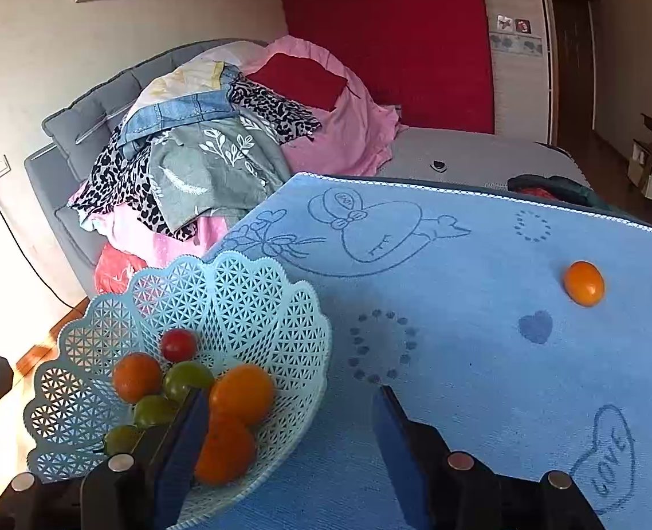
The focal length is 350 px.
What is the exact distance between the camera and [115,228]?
1.11 metres

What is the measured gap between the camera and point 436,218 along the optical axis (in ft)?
1.24

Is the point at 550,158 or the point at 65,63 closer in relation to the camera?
the point at 65,63

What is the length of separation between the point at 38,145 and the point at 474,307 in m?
1.79

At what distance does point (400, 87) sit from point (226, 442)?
3.06m

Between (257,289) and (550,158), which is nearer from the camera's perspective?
(257,289)

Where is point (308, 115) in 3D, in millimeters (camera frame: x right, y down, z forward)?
(-55, -572, 1262)

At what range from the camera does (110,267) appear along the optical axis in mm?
1221

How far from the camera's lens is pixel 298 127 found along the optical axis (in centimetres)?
115.7

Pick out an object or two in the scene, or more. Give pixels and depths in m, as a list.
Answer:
- basket [91, 332]: 0.234 m

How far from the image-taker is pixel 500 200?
1.363ft

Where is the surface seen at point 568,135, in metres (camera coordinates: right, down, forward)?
(2.843, -1.577, 3.194)

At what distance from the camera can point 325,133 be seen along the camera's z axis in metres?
1.25

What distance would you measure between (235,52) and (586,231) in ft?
6.51

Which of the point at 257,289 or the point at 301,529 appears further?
the point at 257,289

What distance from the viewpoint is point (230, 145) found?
0.90m

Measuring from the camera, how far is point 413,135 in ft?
6.38

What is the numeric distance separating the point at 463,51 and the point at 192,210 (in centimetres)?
261.3
